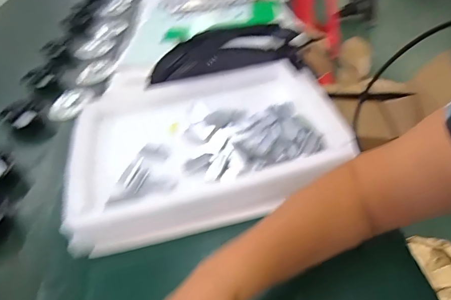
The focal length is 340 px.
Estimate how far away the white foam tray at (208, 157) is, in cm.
51.8
